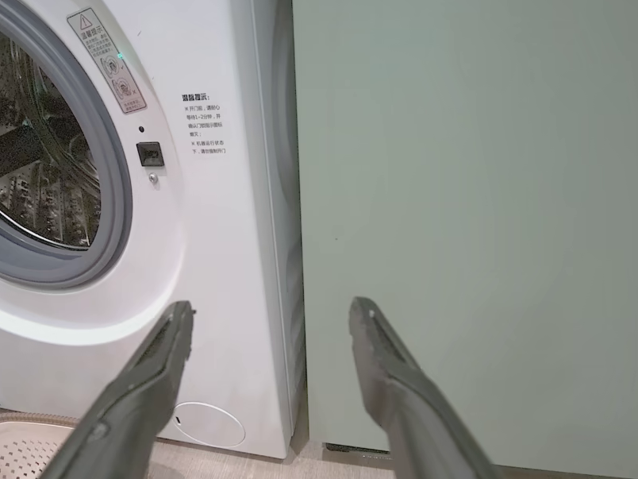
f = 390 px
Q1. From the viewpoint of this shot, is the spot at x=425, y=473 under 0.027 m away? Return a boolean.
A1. false

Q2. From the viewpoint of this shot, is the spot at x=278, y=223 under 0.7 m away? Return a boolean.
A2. true

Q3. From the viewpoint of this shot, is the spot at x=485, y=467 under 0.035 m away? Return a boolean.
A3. false

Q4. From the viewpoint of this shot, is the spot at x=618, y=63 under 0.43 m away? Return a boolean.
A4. true

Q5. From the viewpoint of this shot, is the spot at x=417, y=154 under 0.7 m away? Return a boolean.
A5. true

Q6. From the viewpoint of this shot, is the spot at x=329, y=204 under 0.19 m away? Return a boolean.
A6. false

